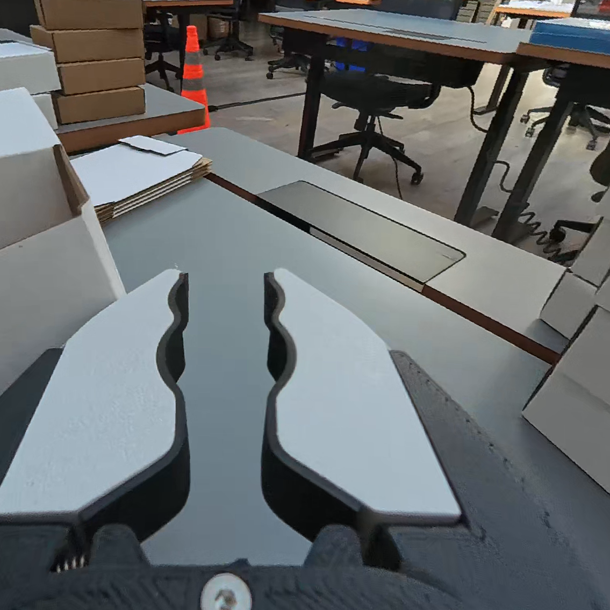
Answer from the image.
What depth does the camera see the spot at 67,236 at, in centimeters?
Depth: 10.5 cm.
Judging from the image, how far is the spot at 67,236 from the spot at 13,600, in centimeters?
8.6 cm or so.
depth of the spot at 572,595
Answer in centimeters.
Around 6.2 cm.
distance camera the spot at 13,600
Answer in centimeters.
4.5 cm or so.
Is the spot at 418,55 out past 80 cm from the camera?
Yes
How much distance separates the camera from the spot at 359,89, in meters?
It's roughly 2.339 m from the lens.
